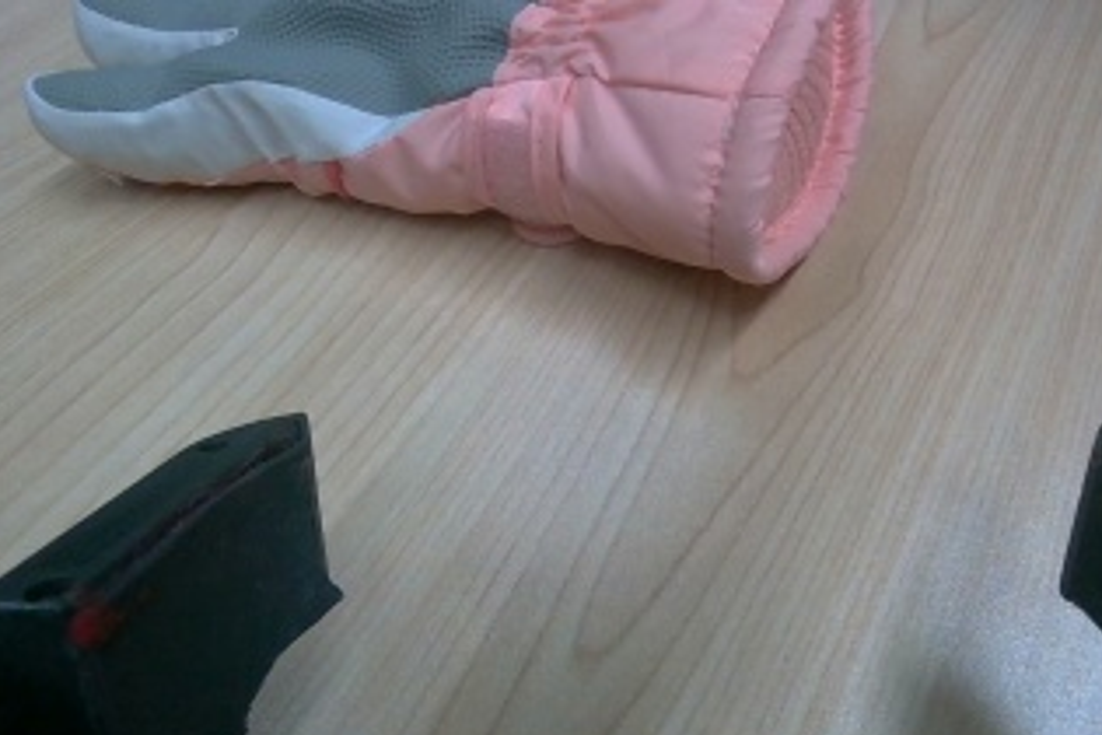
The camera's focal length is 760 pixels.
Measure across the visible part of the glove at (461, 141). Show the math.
Real size ≈ 18.6 cm
Endpoints: (50, 141), (855, 141)
Apparent size = 855 - 50 = 805 px
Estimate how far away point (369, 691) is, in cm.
11.5
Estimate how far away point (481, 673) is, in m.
0.115
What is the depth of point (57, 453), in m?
0.146
